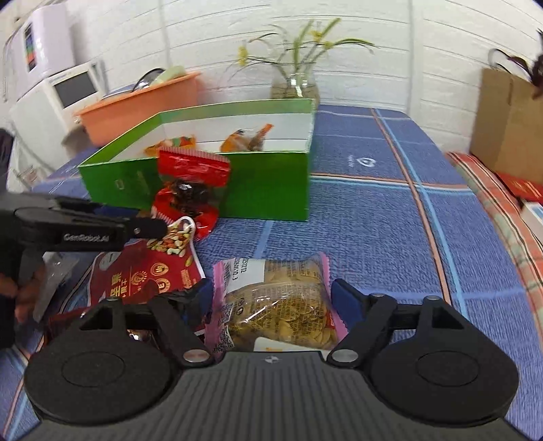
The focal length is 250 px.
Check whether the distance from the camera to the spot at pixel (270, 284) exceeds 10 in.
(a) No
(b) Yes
a
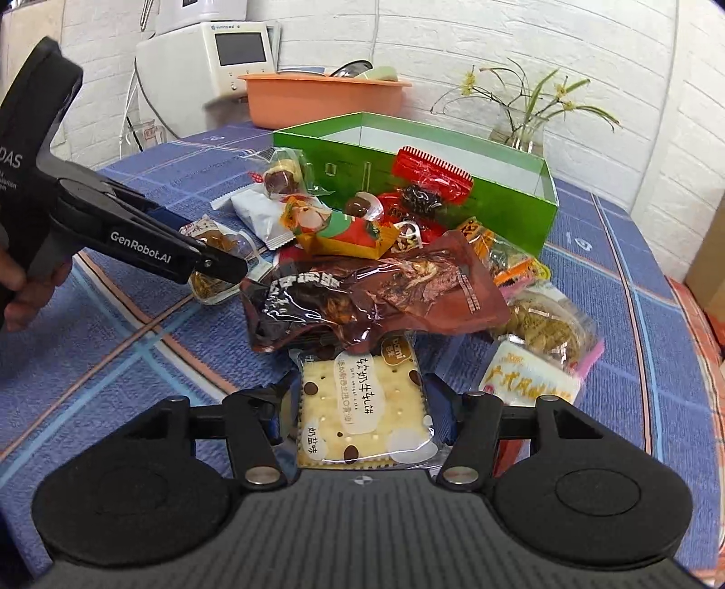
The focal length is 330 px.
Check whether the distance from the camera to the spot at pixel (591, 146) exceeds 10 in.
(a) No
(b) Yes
b
